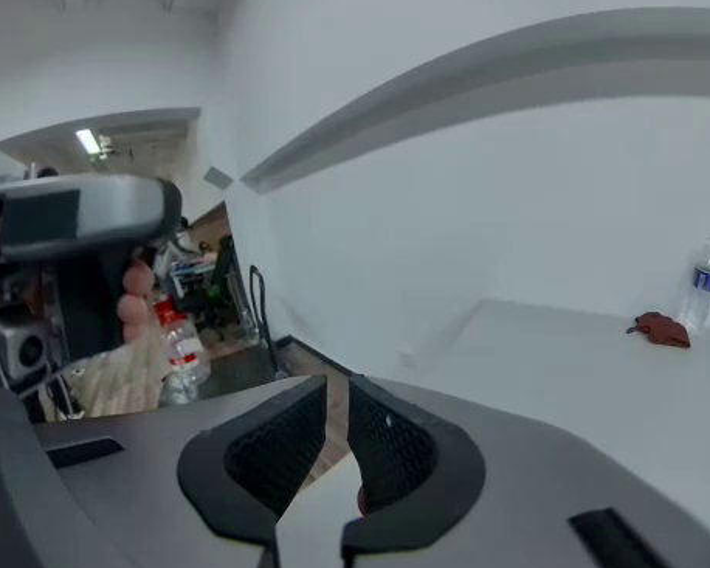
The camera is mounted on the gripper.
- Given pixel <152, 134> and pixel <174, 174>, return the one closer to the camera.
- Pixel <152, 134>
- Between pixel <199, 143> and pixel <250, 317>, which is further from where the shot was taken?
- Pixel <250, 317>
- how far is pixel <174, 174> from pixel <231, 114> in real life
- 3.27 m
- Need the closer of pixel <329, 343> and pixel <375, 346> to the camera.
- Pixel <375, 346>
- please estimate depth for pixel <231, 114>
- 1.10 m
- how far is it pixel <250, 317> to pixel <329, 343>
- 0.83 m
